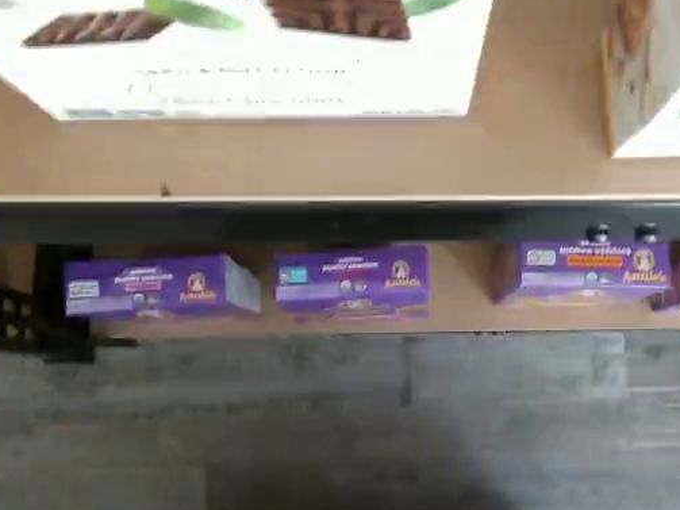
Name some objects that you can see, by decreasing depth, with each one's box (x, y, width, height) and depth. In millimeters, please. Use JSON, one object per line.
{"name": "purple snack box", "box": [276, 245, 154, 76], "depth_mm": 738}
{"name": "purple snack box", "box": [495, 241, 176, 65], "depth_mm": 737}
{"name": "purple snack box", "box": [65, 254, 196, 65], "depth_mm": 734}

